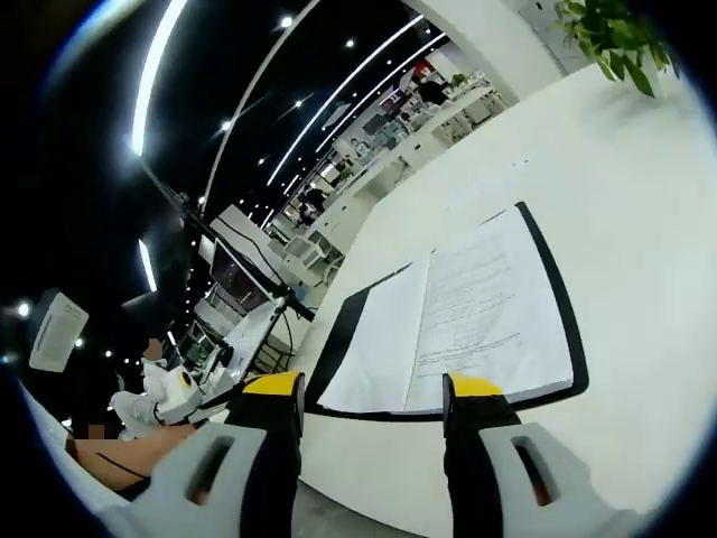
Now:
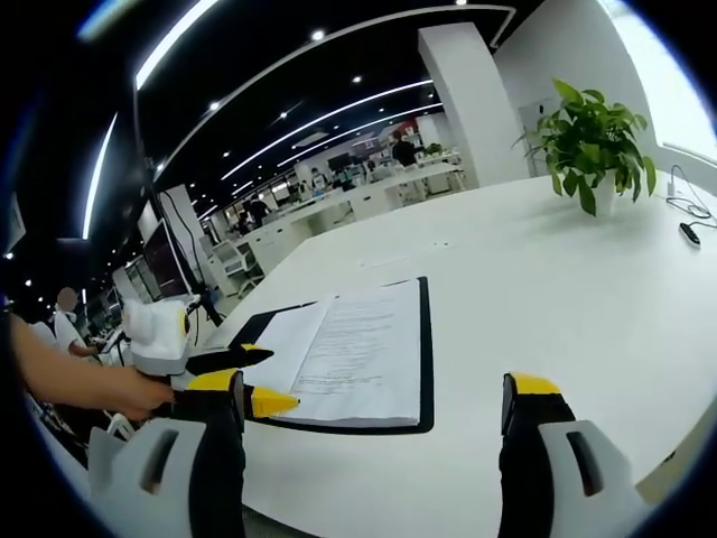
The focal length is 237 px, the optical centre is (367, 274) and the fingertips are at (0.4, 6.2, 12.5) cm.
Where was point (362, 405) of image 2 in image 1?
[507, 375]
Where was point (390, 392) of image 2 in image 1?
[535, 351]
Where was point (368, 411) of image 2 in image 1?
[516, 383]
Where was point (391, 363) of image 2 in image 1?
[525, 313]
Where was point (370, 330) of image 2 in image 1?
[486, 278]
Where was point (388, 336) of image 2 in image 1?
[510, 281]
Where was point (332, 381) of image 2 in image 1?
[460, 353]
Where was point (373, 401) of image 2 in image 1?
[519, 368]
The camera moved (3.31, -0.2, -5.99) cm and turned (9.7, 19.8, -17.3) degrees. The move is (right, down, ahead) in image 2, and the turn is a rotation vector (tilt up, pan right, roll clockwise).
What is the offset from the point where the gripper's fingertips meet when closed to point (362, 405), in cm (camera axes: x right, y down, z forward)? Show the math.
Match in image 1: (507, 375)
Lens distortion: too large to triangulate
Depth by eye ≈ 24.5 cm
Right of the camera ≈ -0.6 cm
Down from the camera ≈ 15.2 cm
Offset = (right, down, depth) − fingertips = (-0.6, 15.2, 24.5) − (0.4, 6.2, 12.5) = (-1.0, 9.0, 12.0) cm
Would the fingertips close on that exact spot? no
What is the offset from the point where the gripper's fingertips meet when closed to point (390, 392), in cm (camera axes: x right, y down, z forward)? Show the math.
Match in image 1: (535, 351)
Lens distortion: too large to triangulate
Depth by eye ≈ 24.9 cm
Right of the camera ≈ 2.6 cm
Down from the camera ≈ 13.8 cm
Offset = (right, down, depth) − fingertips = (2.6, 13.8, 24.9) − (0.4, 6.2, 12.5) = (2.2, 7.6, 12.4) cm
Would the fingertips close on that exact spot? no
